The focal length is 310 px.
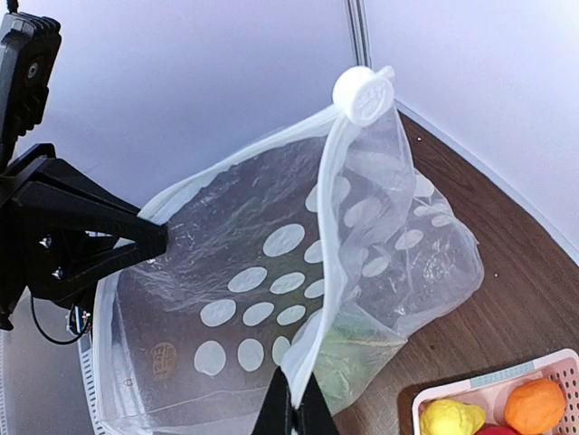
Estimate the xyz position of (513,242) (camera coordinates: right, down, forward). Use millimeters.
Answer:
(348, 42, 400)

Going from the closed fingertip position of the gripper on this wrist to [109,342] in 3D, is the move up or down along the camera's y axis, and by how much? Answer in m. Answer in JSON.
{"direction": "down", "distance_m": 0.023}

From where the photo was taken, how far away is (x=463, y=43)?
15.60 inches

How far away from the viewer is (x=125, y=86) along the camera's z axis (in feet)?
1.540

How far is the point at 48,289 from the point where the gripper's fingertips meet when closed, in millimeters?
139

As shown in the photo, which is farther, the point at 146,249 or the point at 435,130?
the point at 435,130

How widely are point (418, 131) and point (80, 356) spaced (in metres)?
0.816

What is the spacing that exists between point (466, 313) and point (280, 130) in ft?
1.844

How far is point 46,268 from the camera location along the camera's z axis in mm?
121

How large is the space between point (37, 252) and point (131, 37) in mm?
471

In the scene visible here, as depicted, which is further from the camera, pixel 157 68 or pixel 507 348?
pixel 157 68

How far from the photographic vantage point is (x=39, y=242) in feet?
0.371

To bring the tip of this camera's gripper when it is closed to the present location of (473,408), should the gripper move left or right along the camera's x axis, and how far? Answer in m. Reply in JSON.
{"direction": "right", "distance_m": 0.208}

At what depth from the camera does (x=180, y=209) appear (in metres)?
0.144

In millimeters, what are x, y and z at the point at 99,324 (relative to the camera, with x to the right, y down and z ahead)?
(-115, 65, 149)

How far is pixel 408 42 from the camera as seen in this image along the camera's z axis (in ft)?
1.690

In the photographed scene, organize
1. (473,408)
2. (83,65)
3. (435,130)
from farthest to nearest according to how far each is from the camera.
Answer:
(435,130) > (83,65) > (473,408)

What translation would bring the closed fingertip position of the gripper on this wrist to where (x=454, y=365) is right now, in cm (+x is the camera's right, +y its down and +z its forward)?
(20.8, 14.1, 23.7)

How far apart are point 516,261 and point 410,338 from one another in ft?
0.682

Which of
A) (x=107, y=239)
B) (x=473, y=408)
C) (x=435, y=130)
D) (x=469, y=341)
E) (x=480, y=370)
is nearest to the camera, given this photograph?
(x=107, y=239)

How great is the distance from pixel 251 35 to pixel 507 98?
0.478 m

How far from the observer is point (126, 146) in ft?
1.783

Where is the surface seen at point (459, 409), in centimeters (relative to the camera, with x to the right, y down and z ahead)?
(17.7, 20.8, 25.1)

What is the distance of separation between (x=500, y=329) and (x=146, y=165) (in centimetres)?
70.1

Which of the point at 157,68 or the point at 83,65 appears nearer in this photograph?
the point at 83,65

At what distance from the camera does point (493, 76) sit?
1.247 ft

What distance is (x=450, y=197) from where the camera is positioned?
1.563 ft
